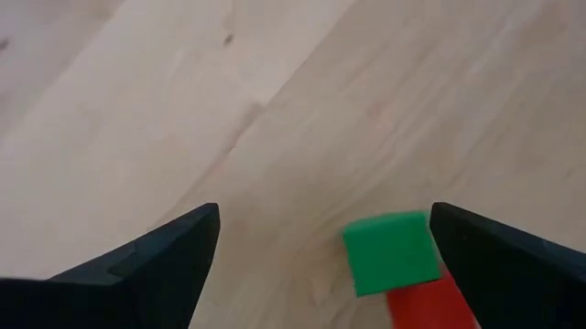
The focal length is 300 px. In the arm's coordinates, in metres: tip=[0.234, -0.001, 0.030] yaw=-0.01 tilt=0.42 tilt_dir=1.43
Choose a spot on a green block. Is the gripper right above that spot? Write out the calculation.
Green block: pixel (392, 253)
Where the gripper would land: (311, 210)
Gap right in the picture ≈ 0.031 m
Gap up in the picture ≈ -0.017 m
Picture right, in the arm's axes = (cos(yaw), sin(yaw)) = (cos(-0.01), sin(-0.01)) = (1.000, -0.010)
Picture up, in the arm's axes = (-sin(yaw), cos(yaw)) = (0.010, 1.000)
Move = gap right × picture right + gap up × picture up = 0.031 × (1.000, -0.010) + (-0.017) × (0.010, 1.000) = (0.031, -0.017) m
Target = tip + move = (0.234, -0.001) + (0.031, -0.017) = (0.265, -0.018) m
Distance to move = √(0.031² + (-0.017)²) = 0.035 m
Lined up (within 0.02 m)? 0.035 ≥ 0.02, so no
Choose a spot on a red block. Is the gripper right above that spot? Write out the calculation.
Red block: pixel (430, 306)
Where the gripper would land: (311, 210)
Gap right in the picture ≈ 0.051 m
Gap up in the picture ≈ -0.041 m
Picture right, in the arm's axes = (cos(yaw), sin(yaw)) = (cos(-0.01), sin(-0.01)) = (1.000, -0.010)
Picture up, in the arm's axes = (-sin(yaw), cos(yaw)) = (0.010, 1.000)
Move = gap right × picture right + gap up × picture up = 0.051 × (1.000, -0.010) + (-0.041) × (0.010, 1.000) = (0.051, -0.042) m
Target = tip + move = (0.234, -0.001) + (0.051, -0.042) = (0.285, -0.043) m
Distance to move = √(0.051² + (-0.042)²) = 0.066 m
Lined up (within 0.02 m)? 0.066 ≥ 0.02, so no
